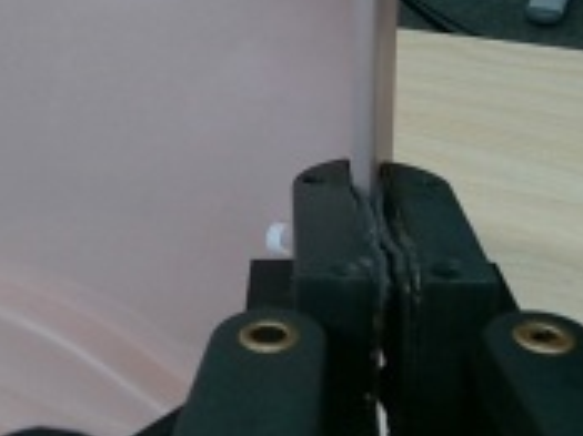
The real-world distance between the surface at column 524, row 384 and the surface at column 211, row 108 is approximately 11 centimetres.
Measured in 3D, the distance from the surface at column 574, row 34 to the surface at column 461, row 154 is 109 centimetres.
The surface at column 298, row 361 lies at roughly 7 centimetres from the camera.
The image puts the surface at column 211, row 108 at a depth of 16 centimetres.
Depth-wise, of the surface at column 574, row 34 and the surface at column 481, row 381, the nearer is the surface at column 481, row 381.
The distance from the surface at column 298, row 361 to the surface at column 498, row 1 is 150 centimetres.
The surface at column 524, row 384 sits 6 centimetres from the camera.
